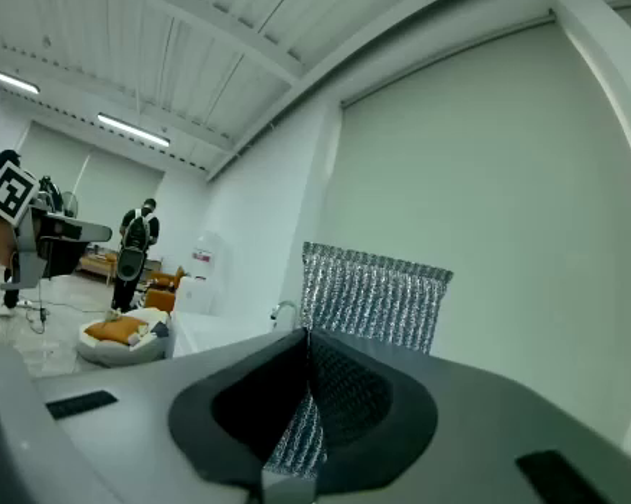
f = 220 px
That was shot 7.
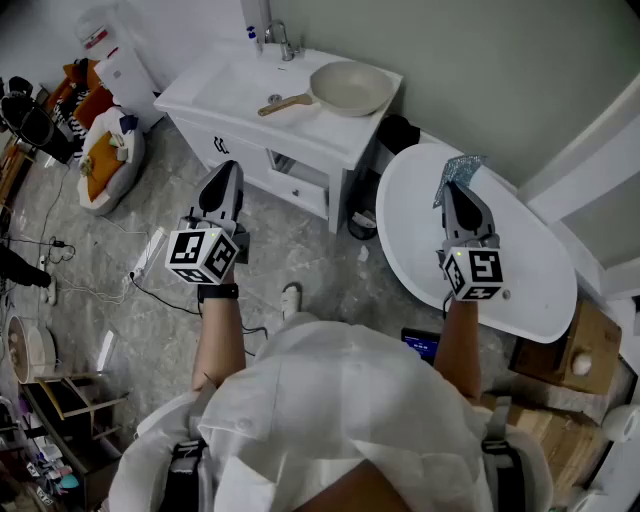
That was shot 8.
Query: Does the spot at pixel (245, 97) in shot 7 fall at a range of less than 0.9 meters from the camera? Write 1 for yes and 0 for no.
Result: 0
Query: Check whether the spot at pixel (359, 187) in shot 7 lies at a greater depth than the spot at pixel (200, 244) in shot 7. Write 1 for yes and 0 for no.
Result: 0
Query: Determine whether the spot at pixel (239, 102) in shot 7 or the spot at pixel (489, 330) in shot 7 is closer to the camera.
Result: the spot at pixel (489, 330) in shot 7
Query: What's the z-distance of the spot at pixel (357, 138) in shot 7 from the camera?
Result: 1.34 meters
